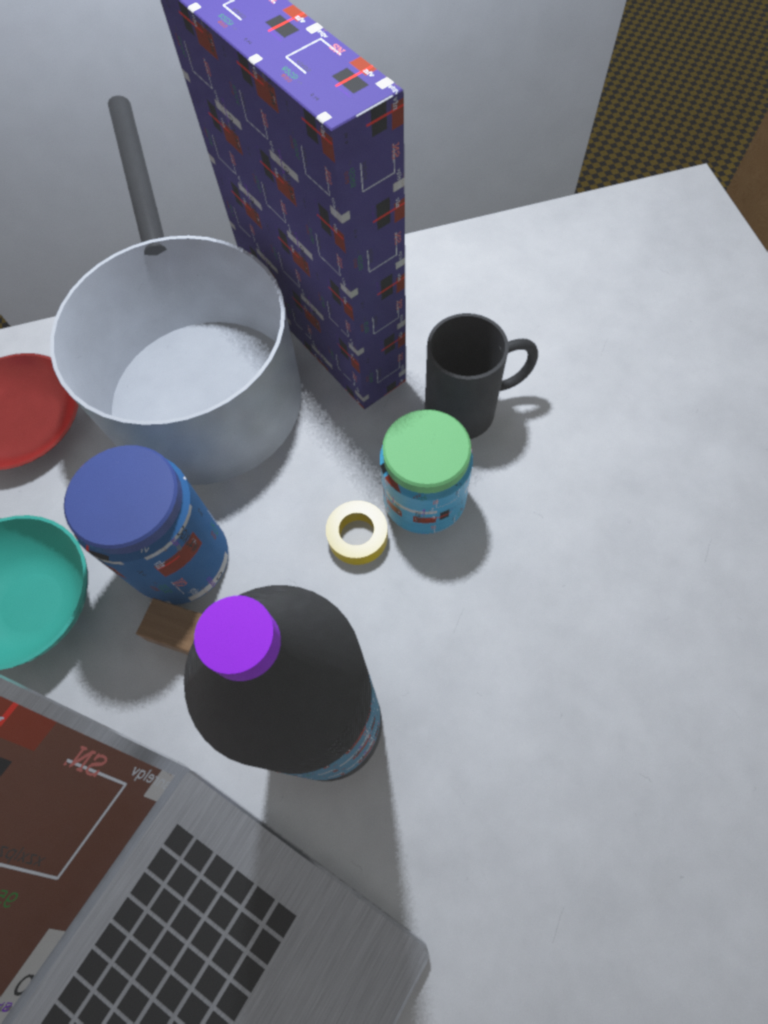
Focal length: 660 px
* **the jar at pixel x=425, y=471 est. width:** 72 millimetres.
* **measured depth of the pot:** 690 millimetres.
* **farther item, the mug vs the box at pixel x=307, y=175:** The mug.
